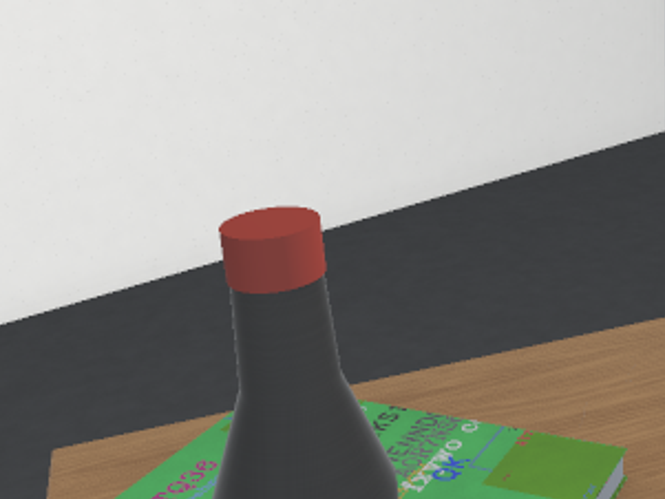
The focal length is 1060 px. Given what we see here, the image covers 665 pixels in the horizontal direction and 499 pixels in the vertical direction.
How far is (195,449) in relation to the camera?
2.113 feet

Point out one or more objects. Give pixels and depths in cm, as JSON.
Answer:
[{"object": "bottle", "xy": [305, 491], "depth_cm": 33.8}]

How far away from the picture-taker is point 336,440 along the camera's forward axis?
342 mm

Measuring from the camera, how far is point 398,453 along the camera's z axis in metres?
0.606

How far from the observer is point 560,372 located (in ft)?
2.316
